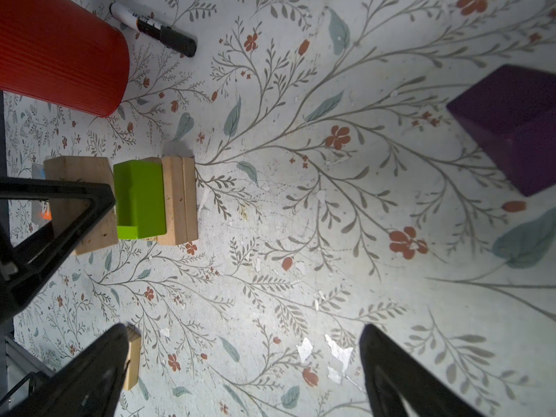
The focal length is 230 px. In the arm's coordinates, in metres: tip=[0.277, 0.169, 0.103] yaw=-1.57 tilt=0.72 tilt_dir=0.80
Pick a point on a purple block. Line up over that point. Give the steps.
Purple block: pixel (521, 138)
Going straight down, the gripper lands at: (309, 276)
Offset right in the picture ≈ 0.098 m
Offset up in the picture ≈ 0.075 m
Picture right, in the arm's axes = (cos(yaw), sin(yaw)) = (cos(-1.57), sin(-1.57)) = (0.001, -1.000)
Picture up, in the arm's axes = (-sin(yaw), cos(yaw)) = (1.000, 0.001)
Move = offset right × picture right + offset up × picture up = 0.098 × (0.001, -1.000) + 0.075 × (1.000, 0.001) = (0.075, -0.098) m
Goal = tip + move = (0.277, 0.169) + (0.075, -0.098) = (0.352, 0.071) m
Distance to move = √(0.075² + (-0.098)²) = 0.123 m
Lined up before moving (within 0.02 m)? 0.123 ≥ 0.02, so no
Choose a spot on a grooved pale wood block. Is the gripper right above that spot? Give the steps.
Grooved pale wood block: pixel (174, 238)
Going straight down, the gripper lands at: (309, 276)
Offset right in the picture ≈ -0.111 m
Offset up in the picture ≈ 0.023 m
Picture right, in the arm's axes = (cos(yaw), sin(yaw)) = (cos(-1.57), sin(-1.57)) = (0.001, -1.000)
Picture up, in the arm's axes = (-sin(yaw), cos(yaw)) = (1.000, 0.001)
Move = offset right × picture right + offset up × picture up = -0.111 × (0.001, -1.000) + 0.023 × (1.000, 0.001) = (0.023, 0.111) m
Goal = tip + move = (0.277, 0.169) + (0.023, 0.111) = (0.300, 0.280) m
Distance to move = √(0.023² + 0.111²) = 0.113 m
Lined up (within 0.02 m)? 0.113 ≥ 0.02, so no
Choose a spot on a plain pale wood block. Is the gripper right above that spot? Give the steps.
Plain pale wood block: pixel (188, 161)
Going straight down, the gripper lands at: (309, 276)
Offset right in the picture ≈ -0.112 m
Offset up in the picture ≈ 0.089 m
Picture right, in the arm's axes = (cos(yaw), sin(yaw)) = (cos(-1.57), sin(-1.57)) = (0.001, -1.000)
Picture up, in the arm's axes = (-sin(yaw), cos(yaw)) = (1.000, 0.001)
Move = offset right × picture right + offset up × picture up = -0.112 × (0.001, -1.000) + 0.089 × (1.000, 0.001) = (0.089, 0.112) m
Goal = tip + move = (0.277, 0.169) + (0.089, 0.112) = (0.366, 0.281) m
Distance to move = √(0.089² + 0.112²) = 0.143 m
Lined up (within 0.02 m)? 0.143 ≥ 0.02, so no
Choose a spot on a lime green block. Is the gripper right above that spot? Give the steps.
Lime green block: pixel (139, 177)
Going straight down, the gripper lands at: (309, 276)
Offset right in the picture ≈ -0.121 m
Offset up in the picture ≈ 0.071 m
Picture right, in the arm's axes = (cos(yaw), sin(yaw)) = (cos(-1.57), sin(-1.57)) = (0.001, -1.000)
Picture up, in the arm's axes = (-sin(yaw), cos(yaw)) = (1.000, 0.001)
Move = offset right × picture right + offset up × picture up = -0.121 × (0.001, -1.000) + 0.071 × (1.000, 0.001) = (0.071, 0.121) m
Goal = tip + move = (0.277, 0.169) + (0.071, 0.121) = (0.348, 0.290) m
Distance to move = √(0.071² + 0.121²) = 0.140 m
Lined up (within 0.02 m)? 0.140 ≥ 0.02, so no
